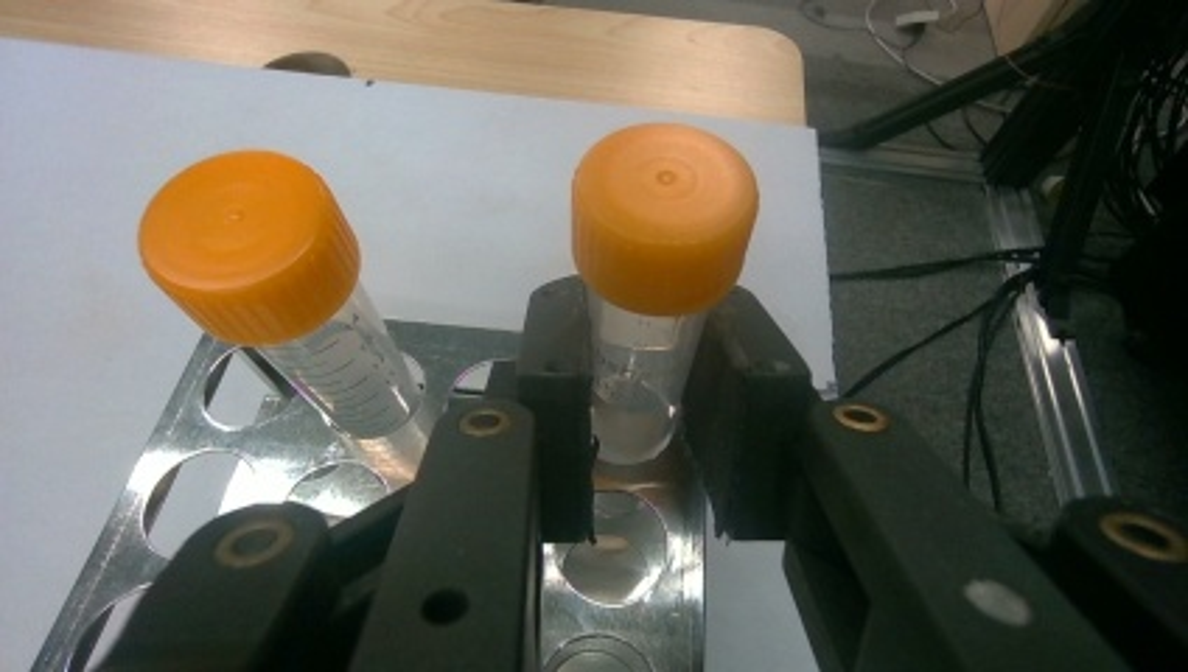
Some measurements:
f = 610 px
If you nudge a selection box from the orange cap @ (250, 245) to the orange-capped tube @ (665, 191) on this image using arrow keys, do you press right or left?
Options: left | right
-> right
Sweeping your gaze from the left side of the picture, which of the orange cap @ (250, 245) or the orange-capped tube would you notice later?
Options: the orange-capped tube | the orange cap
-> the orange-capped tube
